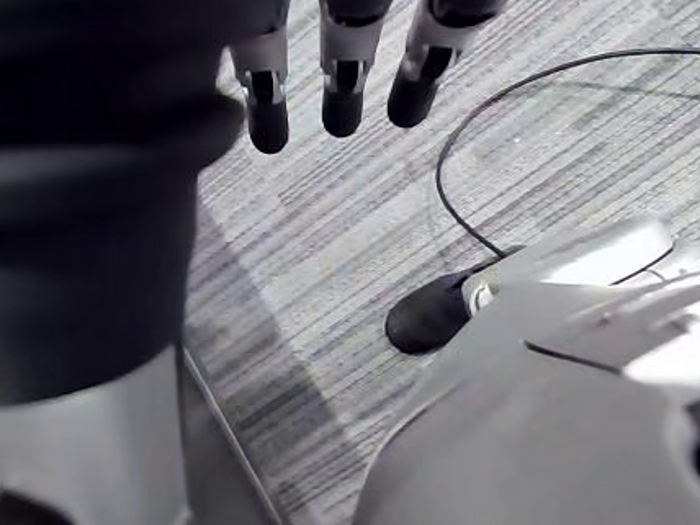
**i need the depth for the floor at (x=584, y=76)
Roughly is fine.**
Roughly 23 in

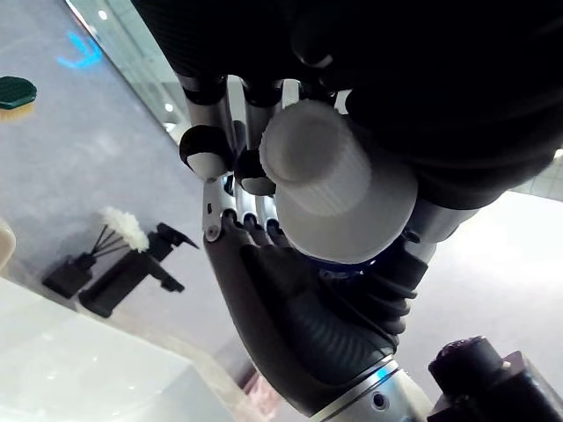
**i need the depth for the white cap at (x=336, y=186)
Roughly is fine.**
Roughly 3 in

